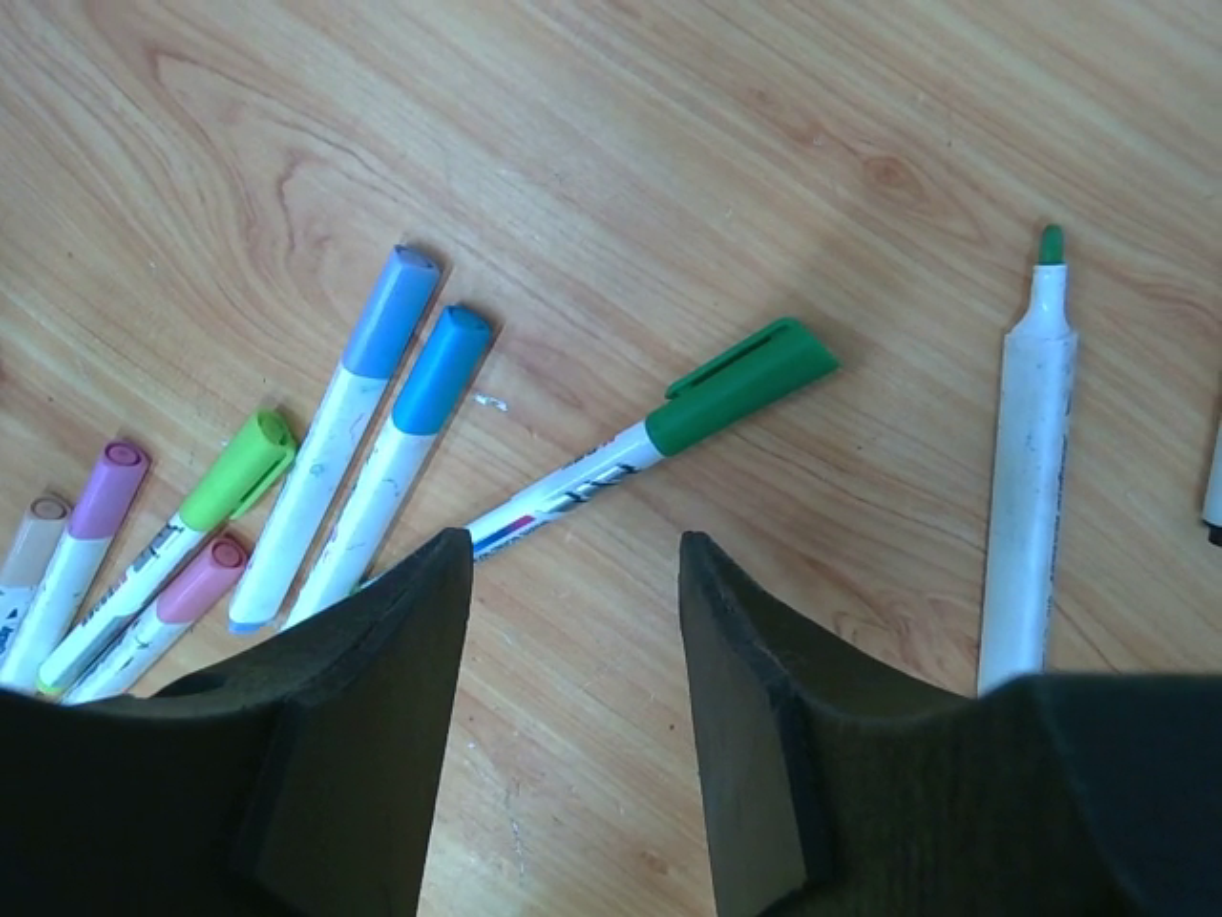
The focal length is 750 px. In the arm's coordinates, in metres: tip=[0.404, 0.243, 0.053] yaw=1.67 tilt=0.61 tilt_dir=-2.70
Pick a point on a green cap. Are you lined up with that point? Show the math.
Green cap: at (783, 358)
Spot straight below the gripper: (610, 494)
Gap right in the image ≈ 0.039 m
Gap up in the image ≈ 0.036 m
Image right, in the arm's axes = (cos(yaw), sin(yaw)) = (cos(1.67), sin(1.67)) = (-0.099, 0.995)
Image up, in the arm's axes = (-sin(yaw), cos(yaw)) = (-0.995, -0.099)
Move = gap right × image right + gap up × image up = 0.039 × (-0.099, 0.995) + 0.036 × (-0.995, -0.099) = (-0.040, 0.035) m
Target = tip + move = (0.404, 0.243) + (-0.040, 0.035) = (0.364, 0.278) m
Length of the move = √((-0.040)² + 0.035²) = 0.053 m
Lined up (within 0.02 m)? 0.053 ≥ 0.02, so no
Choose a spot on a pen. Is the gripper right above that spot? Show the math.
Pen: at (409, 277)
Spot straight below the gripper: (610, 494)
Gap right in the image ≈ -0.044 m
Gap up in the image ≈ 0.051 m
Image right, in the arm's axes = (cos(yaw), sin(yaw)) = (cos(1.67), sin(1.67)) = (-0.099, 0.995)
Image up, in the arm's axes = (-sin(yaw), cos(yaw)) = (-0.995, -0.099)
Move = gap right × image right + gap up × image up = -0.044 × (-0.099, 0.995) + 0.051 × (-0.995, -0.099) = (-0.046, -0.049) m
Target = tip + move = (0.404, 0.243) + (-0.046, -0.049) = (0.358, 0.194) m
Length of the move = √((-0.046)² + (-0.049)²) = 0.067 m
Lined up (within 0.02 m)? 0.067 ≥ 0.02, so no
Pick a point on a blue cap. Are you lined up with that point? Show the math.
Blue cap: at (461, 339)
Spot straight below the gripper: (610, 494)
Gap right in the image ≈ -0.032 m
Gap up in the image ≈ 0.037 m
Image right, in the arm's axes = (cos(yaw), sin(yaw)) = (cos(1.67), sin(1.67)) = (-0.099, 0.995)
Image up, in the arm's axes = (-sin(yaw), cos(yaw)) = (-0.995, -0.099)
Move = gap right × image right + gap up × image up = -0.032 × (-0.099, 0.995) + 0.037 × (-0.995, -0.099) = (-0.034, -0.036) m
Target = tip + move = (0.404, 0.243) + (-0.034, -0.036) = (0.370, 0.207) m
Length of the move = √((-0.034)² + (-0.036)²) = 0.050 m
Lined up (within 0.02 m)? 0.050 ≥ 0.02, so no
